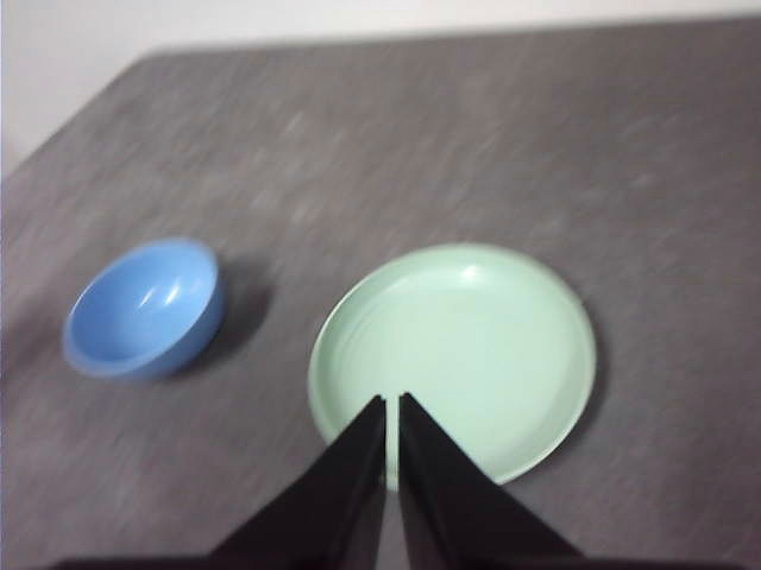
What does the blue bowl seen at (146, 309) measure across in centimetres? Approx. 13.6 cm.
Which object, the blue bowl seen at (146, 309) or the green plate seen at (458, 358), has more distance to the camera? The blue bowl.
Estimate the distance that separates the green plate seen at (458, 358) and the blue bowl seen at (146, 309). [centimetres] Approx. 30.4 cm.
